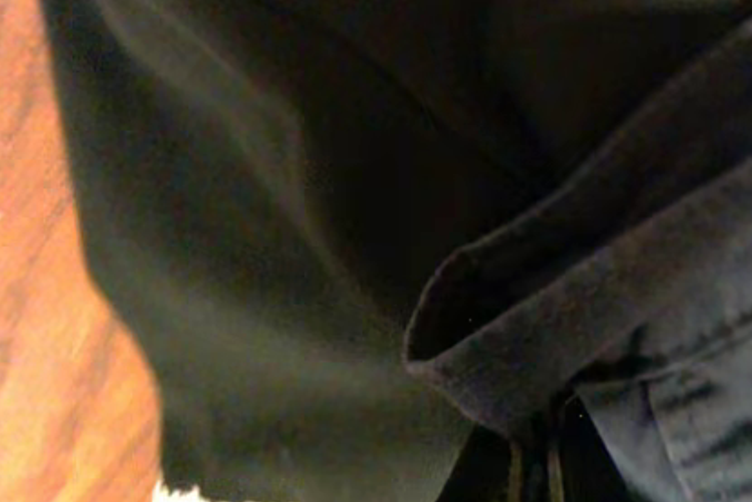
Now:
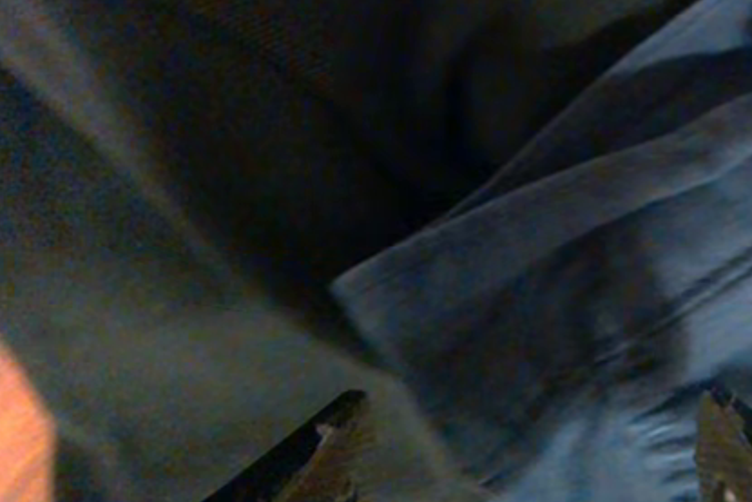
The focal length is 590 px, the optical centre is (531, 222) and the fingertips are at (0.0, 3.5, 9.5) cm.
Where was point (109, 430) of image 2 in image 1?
[203, 399]
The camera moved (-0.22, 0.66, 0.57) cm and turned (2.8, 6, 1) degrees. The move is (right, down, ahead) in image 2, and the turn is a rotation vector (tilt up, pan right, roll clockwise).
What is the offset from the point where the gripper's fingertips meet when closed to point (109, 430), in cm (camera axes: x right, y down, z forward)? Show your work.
Match in image 1: (203, 399)
Lens distortion: small
With the camera's turn undone = (203, 399) rotated by (-2.8, -6, -1) degrees = (114, 451)
Parallax in y = 451 - 430 = 21 px
Pixels from centre = 451 - 222 = 229 px
Depth = (focal length * move down - pixels from centre * move ahead) / parallax = (590 * 0.66 - 229 * 0.57) / 21 = (389.4 - 130.53) / 21 = 258.87 / 21 = 12.3 cm
Right of the camera = (x - centre x) * depth / focal length = (109 - 531) * 12.3 / 590 = -8.8 cm
Down from the camera = (y - centre y) * depth / focal length = (430 - 222) * 12.3 / 590 = 4.3 cm
From the fingertips = (right, down, depth) - fingertips = (-8.8, 4.3, 12.3) - (0.0, 3.5, 9.5) = (-8.8, 0.8, 2.8) cm
Between the fingers? no
